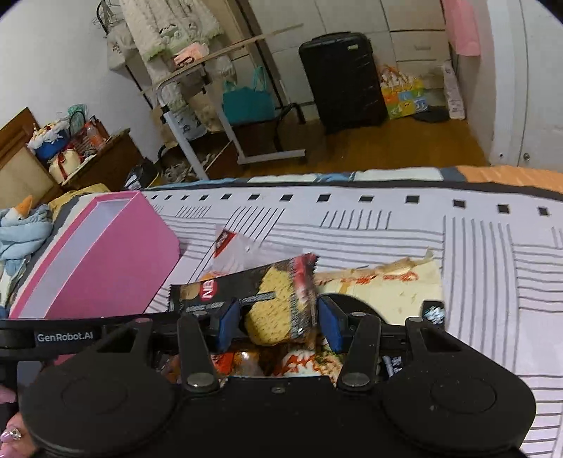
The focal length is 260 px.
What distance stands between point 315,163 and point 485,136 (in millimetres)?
830

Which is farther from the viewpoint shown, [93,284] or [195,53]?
[195,53]

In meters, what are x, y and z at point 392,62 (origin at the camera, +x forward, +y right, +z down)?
(1.088, 0.648, -1.013)

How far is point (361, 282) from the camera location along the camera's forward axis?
17.2cm

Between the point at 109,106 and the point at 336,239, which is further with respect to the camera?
the point at 109,106

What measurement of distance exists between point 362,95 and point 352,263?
1.241 m

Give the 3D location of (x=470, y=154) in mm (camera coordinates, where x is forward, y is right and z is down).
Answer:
(866, 855, -396)

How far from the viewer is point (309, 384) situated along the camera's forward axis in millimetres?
57

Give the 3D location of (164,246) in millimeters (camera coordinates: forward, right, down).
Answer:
(312, -142, 2)

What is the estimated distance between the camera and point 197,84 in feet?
3.951

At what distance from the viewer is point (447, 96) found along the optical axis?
1.009m

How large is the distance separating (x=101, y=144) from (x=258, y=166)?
2.795 ft

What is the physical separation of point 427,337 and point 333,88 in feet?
4.496

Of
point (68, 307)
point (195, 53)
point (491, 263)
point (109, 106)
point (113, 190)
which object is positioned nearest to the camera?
point (491, 263)

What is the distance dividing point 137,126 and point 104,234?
5.674ft

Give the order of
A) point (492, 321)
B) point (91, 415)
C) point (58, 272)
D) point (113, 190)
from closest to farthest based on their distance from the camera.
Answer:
point (91, 415)
point (492, 321)
point (58, 272)
point (113, 190)

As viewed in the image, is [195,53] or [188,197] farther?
[195,53]

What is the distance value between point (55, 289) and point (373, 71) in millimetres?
1442

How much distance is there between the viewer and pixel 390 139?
1119 mm

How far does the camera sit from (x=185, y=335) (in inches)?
2.98

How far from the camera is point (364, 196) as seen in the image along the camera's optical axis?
0.287 metres

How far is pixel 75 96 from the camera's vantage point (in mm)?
1060

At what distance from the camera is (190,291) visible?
0.571ft
